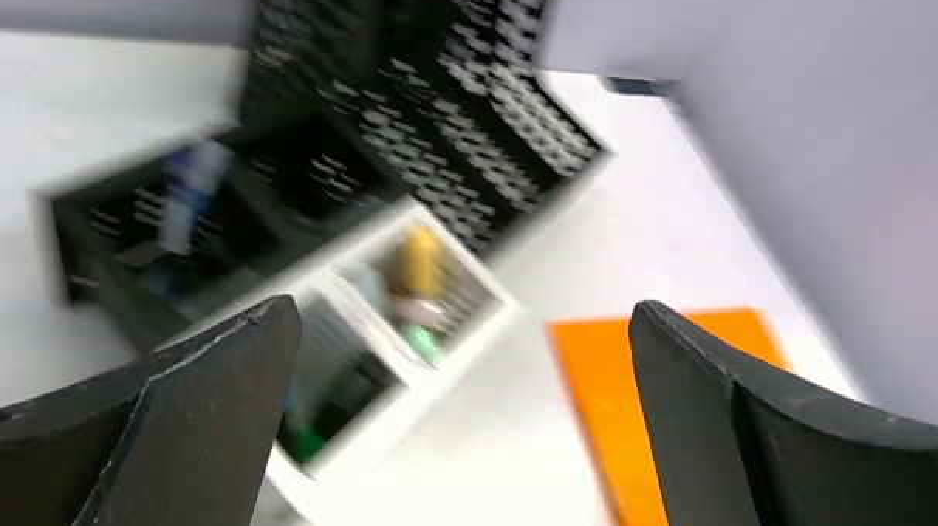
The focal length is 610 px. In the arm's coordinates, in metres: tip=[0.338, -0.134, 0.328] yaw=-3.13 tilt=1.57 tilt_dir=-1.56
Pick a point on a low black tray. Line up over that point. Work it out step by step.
Low black tray: at (149, 231)
Going straight down, the gripper lands at: (289, 506)
Gap right in the image ≈ -0.109 m
Gap up in the image ≈ 0.151 m
Image right, in the arm's axes = (cos(yaw), sin(yaw)) = (cos(-3.13), sin(-3.13)) = (-1.000, -0.012)
Image up, in the arm's axes = (-sin(yaw), cos(yaw)) = (0.012, -1.000)
Move = gap right · image right + gap up · image up = -0.109 · (-1.000, -0.012) + 0.151 · (0.012, -1.000) = (0.111, -0.150) m
Goal = tip + move = (0.338, -0.134) + (0.111, -0.150) = (0.449, -0.284) m
Length of the move = √(0.111² + (-0.150)²) = 0.187 m
Lined up to begin with (within 0.02 m)? 0.187 ≥ 0.02, so no
